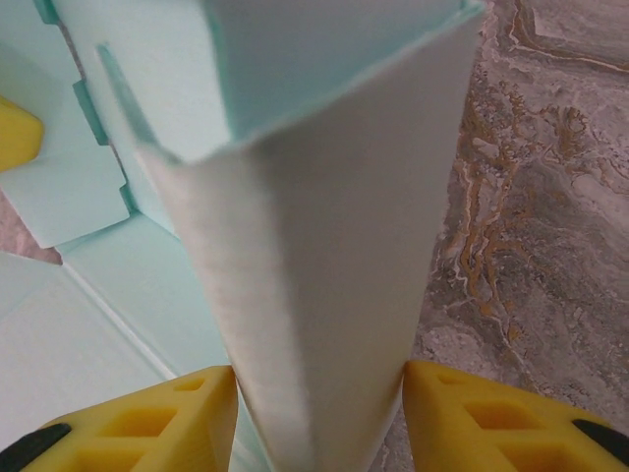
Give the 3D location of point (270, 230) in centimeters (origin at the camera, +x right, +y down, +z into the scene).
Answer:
(-0.6, -0.1, 5.0)

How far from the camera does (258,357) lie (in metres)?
0.066

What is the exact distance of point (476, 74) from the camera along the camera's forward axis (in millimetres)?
227

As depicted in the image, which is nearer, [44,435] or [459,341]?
[44,435]

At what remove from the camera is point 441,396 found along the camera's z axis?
0.072 meters

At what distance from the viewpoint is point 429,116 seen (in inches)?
2.44

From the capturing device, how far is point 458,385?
0.076 m

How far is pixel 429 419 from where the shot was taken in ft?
0.244

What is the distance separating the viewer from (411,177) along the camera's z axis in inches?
2.58

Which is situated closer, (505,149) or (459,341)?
(459,341)

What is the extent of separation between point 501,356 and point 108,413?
0.161m

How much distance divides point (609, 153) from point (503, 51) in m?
0.086

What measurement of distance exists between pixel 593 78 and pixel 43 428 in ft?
0.893

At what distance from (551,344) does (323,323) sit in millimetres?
150

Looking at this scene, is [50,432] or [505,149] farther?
[505,149]

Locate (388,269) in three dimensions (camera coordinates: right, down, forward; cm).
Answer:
(1.4, 0.6, 7.4)

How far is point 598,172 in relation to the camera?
19.0cm

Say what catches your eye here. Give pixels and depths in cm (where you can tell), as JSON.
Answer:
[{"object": "paper box", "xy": [314, 296], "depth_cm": 6.0}, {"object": "sheet", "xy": [80, 177]}]
